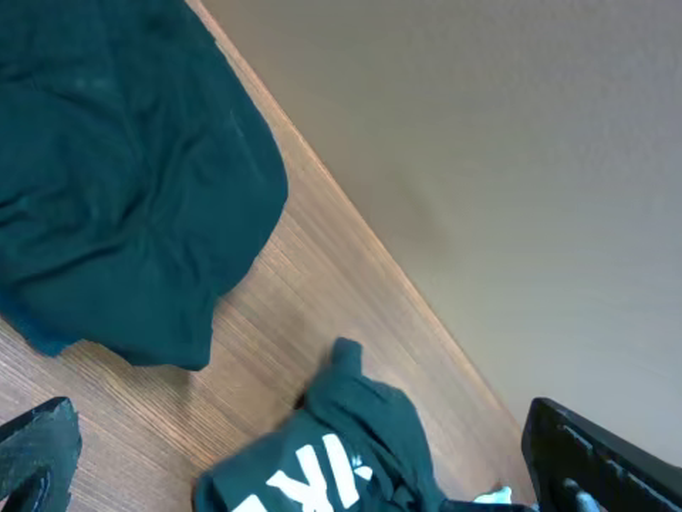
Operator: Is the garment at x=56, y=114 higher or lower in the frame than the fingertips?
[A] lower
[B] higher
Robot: B
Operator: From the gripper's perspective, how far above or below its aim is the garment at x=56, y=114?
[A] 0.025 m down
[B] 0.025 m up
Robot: B
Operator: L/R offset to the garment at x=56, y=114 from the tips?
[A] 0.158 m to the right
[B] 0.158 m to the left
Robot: B
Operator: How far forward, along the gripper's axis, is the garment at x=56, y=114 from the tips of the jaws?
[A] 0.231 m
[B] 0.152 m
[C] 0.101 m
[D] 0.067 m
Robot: A
